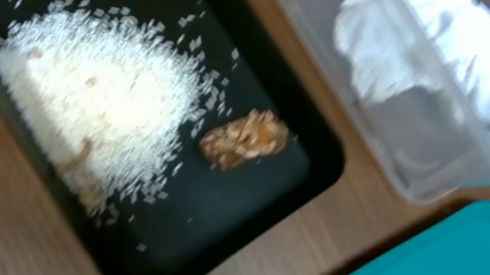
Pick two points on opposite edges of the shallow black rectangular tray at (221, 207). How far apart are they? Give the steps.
Actual size ≈ 19.5 cm
Edge pixels: (21, 148), (245, 4)
Apparent size = √((245 − 21)² + (148 − 4)²) = 266 px
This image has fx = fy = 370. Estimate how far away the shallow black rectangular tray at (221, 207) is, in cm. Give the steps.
Distance = focal length × actual size ÷ apparent size = 370 × 19.5 ÷ 266 = 27.1 cm
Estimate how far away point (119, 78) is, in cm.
27.8
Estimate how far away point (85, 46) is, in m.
0.278
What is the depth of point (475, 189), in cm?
32.6
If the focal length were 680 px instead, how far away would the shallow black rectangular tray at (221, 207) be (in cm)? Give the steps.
Distance = focal length × actual size ÷ apparent size = 680 × 19.5 ÷ 266 = 49.8 cm
